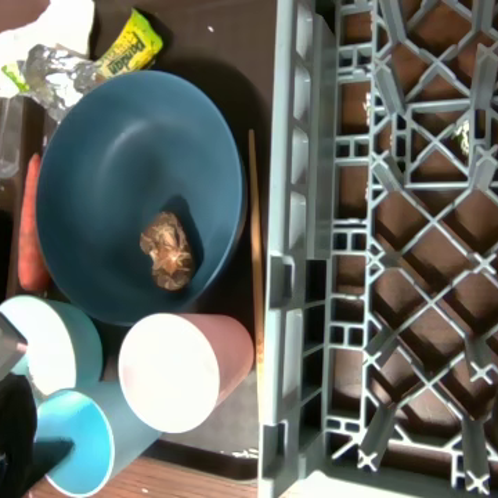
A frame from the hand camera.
### Relative to my gripper, is the light-blue cup @ (86, 415) on the left or the right?
[A] right
[B] left
B

### Determine the axial distance between the fingertips and the light-blue cup @ (86, 415).
[A] 189 millimeters
[B] 92 millimeters
A

### Give the vertical distance between the gripper's pointing direction and the light-blue cup @ (86, 415) in the hand-mounted camera view.
[A] up: 193 millimeters
[B] down: 193 millimeters
B

